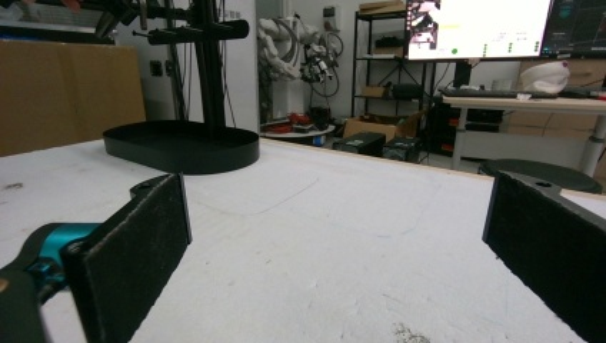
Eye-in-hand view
(1) Check whether the distance from the camera to the surface at [580, 136] exceeds 130 cm. (Y/N)
Solution: Y.
(2) how far the surface at [422, 119] from the surface at [375, 200]
Solution: That's roughly 282 cm.
(3) Is it the surface at [349, 77] or the surface at [149, 83] that's closer to the camera?
Solution: Should be the surface at [149, 83].
(4) Between the surface at [39, 53] and the surface at [422, 119], which is further from where the shot was taken?
Solution: It would be the surface at [422, 119].
(5) Tell me the distance between the camera and the surface at [445, 150].
Solution: Approximately 273 cm.
(6) Tell me the distance between the camera and the surface at [375, 200].
Solution: It's about 33 cm away.
(7) How far is the surface at [149, 83] to the surface at [445, 150]?
Solution: About 253 cm, straight-line.
